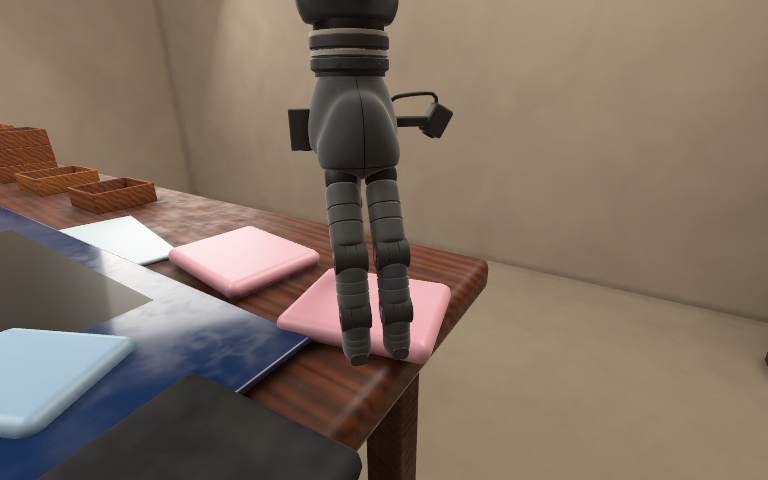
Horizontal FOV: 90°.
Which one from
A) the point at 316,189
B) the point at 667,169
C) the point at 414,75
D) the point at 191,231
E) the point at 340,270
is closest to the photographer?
the point at 340,270

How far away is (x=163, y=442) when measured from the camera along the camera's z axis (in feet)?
0.815

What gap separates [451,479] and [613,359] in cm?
84.4

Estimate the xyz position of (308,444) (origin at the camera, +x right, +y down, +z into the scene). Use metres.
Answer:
(-0.049, 0.132, 0.246)

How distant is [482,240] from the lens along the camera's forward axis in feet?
7.458

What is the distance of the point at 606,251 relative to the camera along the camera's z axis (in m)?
1.931

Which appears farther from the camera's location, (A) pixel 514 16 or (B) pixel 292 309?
(A) pixel 514 16

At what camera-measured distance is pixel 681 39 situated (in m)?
1.533

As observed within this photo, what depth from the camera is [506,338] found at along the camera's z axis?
5.209 feet

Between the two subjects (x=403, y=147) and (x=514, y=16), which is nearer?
(x=514, y=16)

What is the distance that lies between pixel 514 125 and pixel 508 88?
0.185 metres

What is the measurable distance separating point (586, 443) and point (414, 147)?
1.712 metres

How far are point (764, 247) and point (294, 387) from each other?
82.81 inches

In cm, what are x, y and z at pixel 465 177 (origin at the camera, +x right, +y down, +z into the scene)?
(46.9, -36.0, 220.4)

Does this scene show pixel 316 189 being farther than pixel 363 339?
Yes

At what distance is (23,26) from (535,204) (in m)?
3.426

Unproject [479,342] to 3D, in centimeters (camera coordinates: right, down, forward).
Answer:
(39.0, 41.9, 156.4)

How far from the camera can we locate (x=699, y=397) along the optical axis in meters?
1.281

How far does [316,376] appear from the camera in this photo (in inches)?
13.20

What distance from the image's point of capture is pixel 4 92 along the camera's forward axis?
2.492 meters

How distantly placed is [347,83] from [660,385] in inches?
62.14

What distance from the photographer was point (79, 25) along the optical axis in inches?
108.28

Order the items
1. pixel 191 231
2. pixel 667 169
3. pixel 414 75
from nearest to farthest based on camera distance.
pixel 191 231 → pixel 667 169 → pixel 414 75
